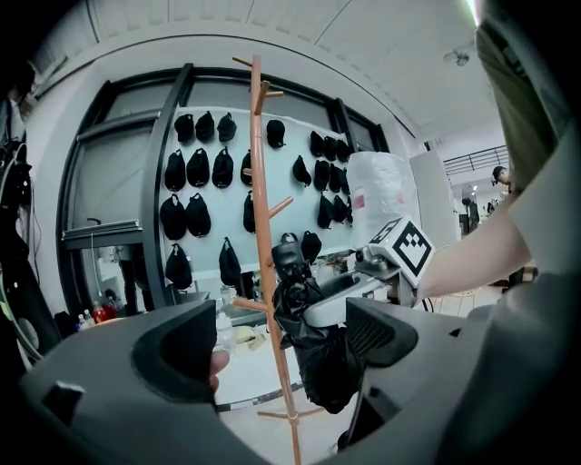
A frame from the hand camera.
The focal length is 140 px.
What depth does the camera see pixel [287, 146] at? Round it.
Answer:
101 cm
What depth does the camera see pixel [352, 183] at? Round it.
Answer:
62 cm
What depth does the camera see pixel [312, 351] at? Round it.
Answer:
14 cm
What depth does the camera see pixel [277, 211] at? Round it.
Answer:
33 cm
